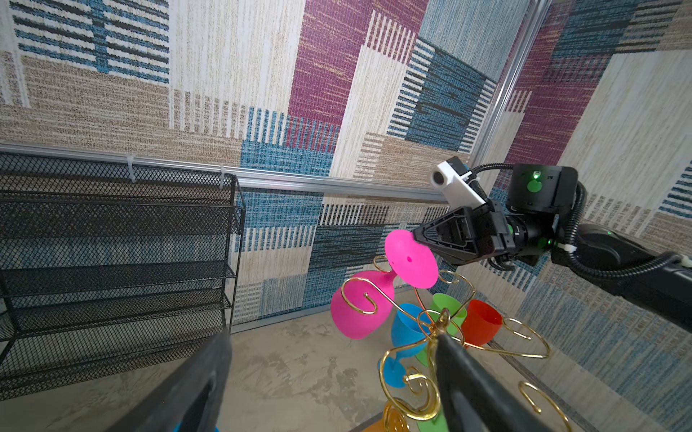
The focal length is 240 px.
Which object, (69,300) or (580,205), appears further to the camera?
(69,300)

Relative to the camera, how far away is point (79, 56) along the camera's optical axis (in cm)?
33.3

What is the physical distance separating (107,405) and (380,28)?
84.0 centimetres

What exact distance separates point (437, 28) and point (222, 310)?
2.595 feet

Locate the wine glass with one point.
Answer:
(349, 325)

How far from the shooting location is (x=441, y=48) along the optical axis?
1.987 feet

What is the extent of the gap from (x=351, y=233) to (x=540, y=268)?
0.56m

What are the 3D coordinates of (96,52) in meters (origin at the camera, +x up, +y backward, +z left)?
(0.206, -0.339, 0.331)

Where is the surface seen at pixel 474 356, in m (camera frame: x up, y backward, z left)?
(-0.408, -0.717, -0.422)

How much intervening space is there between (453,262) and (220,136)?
0.45 metres

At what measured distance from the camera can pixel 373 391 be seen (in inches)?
21.56

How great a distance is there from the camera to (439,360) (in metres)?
0.09

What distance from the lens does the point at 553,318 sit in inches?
26.91

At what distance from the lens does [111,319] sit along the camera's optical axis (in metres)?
0.45

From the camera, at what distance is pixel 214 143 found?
1.500 feet

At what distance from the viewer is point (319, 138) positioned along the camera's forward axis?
21.81 inches

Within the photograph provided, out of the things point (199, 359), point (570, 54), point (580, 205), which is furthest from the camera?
point (570, 54)

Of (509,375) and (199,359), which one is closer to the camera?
(199,359)
